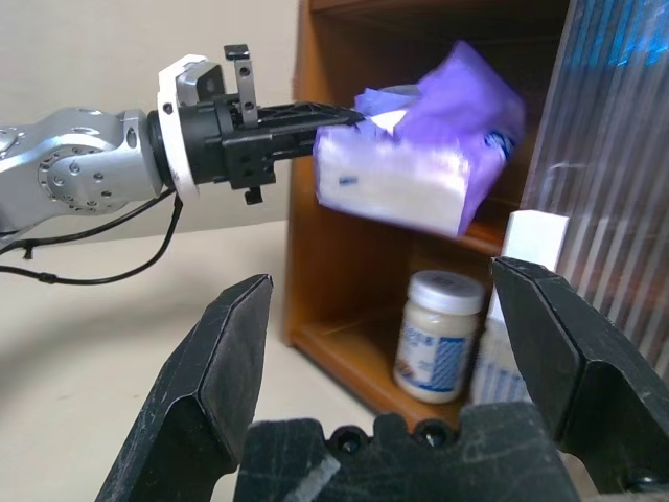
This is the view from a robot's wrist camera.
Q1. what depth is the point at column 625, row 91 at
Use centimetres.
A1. 17.5

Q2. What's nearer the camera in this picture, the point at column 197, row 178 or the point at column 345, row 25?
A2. point at column 197, row 178

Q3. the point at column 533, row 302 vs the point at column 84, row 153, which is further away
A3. point at column 84, row 153

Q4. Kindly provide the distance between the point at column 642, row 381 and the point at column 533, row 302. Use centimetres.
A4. 2.4

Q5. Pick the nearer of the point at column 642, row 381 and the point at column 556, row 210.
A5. point at column 642, row 381

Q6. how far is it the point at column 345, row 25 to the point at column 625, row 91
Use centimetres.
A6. 22.1

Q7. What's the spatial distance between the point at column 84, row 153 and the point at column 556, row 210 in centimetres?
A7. 25.4

